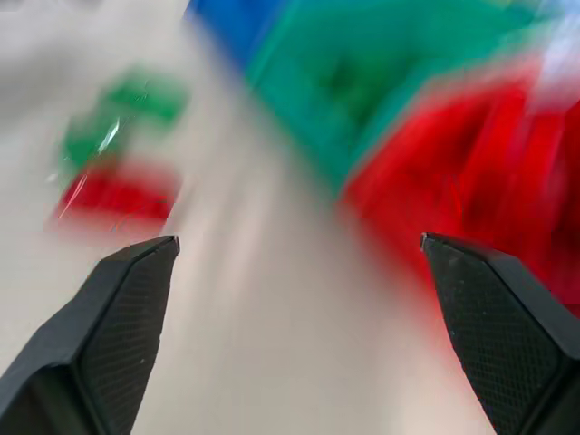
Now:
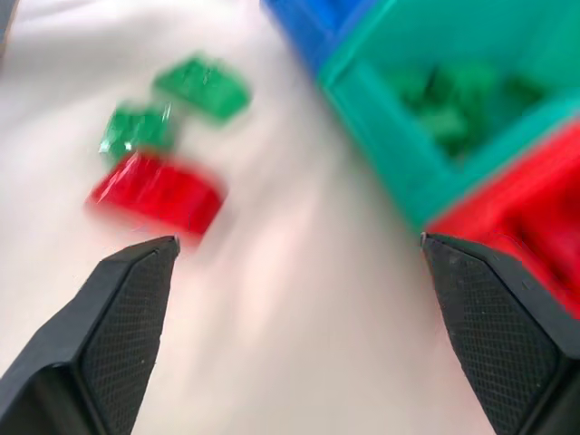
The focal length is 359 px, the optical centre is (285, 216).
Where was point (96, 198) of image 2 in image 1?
[65, 204]
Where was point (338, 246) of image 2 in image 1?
[281, 213]
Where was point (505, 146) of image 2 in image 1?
[390, 111]
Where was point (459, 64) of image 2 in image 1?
[364, 49]
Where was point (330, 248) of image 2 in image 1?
[275, 216]
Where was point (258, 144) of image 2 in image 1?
[203, 139]
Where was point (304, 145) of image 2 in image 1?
[243, 134]
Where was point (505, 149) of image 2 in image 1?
[390, 113]
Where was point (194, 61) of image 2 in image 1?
[133, 72]
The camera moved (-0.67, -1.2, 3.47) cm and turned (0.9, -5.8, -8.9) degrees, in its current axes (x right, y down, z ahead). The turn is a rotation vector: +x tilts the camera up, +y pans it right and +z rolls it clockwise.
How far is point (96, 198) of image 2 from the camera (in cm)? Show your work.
Match in image 1: (65, 204)
Lens distortion: small
Without the rotation = (65, 204) rotated by (-0.9, 5.8, 8.9) degrees = (116, 181)
Shift in x = 116 − 96 = 20 px
Pixels from centre = 116 − 285 = -169 px
Depth = (focal length × move right − pixels from centre × move ahead) / shift = (359 × (-0.67) − (-169) × 3.47) / 20 = (-240.53 − (-586.43)) / 20 = 345.9 / 20 = 17.3 cm
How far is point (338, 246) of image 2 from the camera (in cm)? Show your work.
Match in image 1: (281, 213)
Lens distortion: small
Without the rotation = (281, 213) rotated by (-0.9, 5.8, 8.9) degrees = (317, 221)
Shift in y = 221 − 246 = -25 px
Pixels from centre = 221 − 216 = 5 px
Depth = (focal length × move down − pixels from centre × move ahead) / shift = (359 × (-1.2) − 5 × 3.47) / (-25) = (-430.8 − 17.35) / (-25) = -448.15 / (-25) = 17.9 cm
